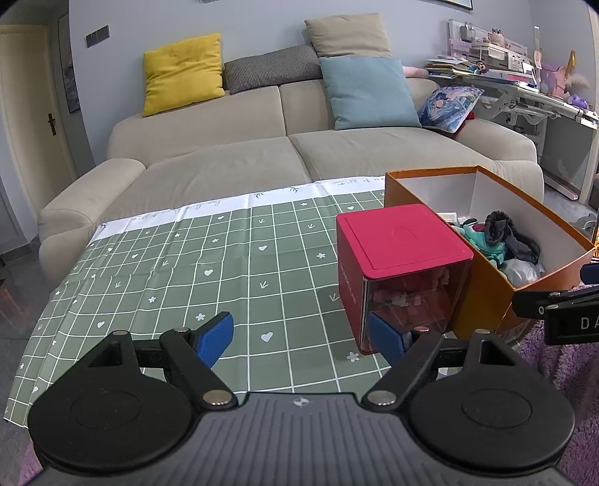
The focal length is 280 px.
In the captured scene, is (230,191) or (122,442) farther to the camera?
(230,191)

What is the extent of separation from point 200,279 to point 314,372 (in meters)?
0.241

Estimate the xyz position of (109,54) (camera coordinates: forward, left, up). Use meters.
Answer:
(1.005, 1.088, 1.114)

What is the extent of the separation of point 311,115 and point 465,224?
3.350ft

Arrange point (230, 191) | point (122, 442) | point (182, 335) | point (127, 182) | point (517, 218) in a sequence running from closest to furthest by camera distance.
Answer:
point (122, 442) < point (182, 335) < point (517, 218) < point (230, 191) < point (127, 182)

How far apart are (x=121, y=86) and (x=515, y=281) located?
72.21 inches

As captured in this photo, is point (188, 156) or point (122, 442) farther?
point (188, 156)

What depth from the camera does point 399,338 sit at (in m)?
0.102

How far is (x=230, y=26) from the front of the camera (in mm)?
1090

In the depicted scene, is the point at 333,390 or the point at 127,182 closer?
the point at 333,390

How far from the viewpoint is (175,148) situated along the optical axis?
3.902 ft

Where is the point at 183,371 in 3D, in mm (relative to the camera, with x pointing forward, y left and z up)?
(69, 33, -35)

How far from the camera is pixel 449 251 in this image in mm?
237

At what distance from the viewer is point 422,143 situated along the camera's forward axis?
0.899 metres

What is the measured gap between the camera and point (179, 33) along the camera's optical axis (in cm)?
105.1

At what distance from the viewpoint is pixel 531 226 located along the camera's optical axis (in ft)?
1.080

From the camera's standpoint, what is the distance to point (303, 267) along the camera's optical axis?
42.2 centimetres

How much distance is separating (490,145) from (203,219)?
3.547 ft

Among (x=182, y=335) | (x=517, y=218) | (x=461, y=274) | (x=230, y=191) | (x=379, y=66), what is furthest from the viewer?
(x=379, y=66)

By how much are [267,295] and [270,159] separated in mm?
610

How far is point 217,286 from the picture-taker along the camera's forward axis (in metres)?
0.404

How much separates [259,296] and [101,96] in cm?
164.4

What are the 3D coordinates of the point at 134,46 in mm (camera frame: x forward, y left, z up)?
(1026, 918, 1125)
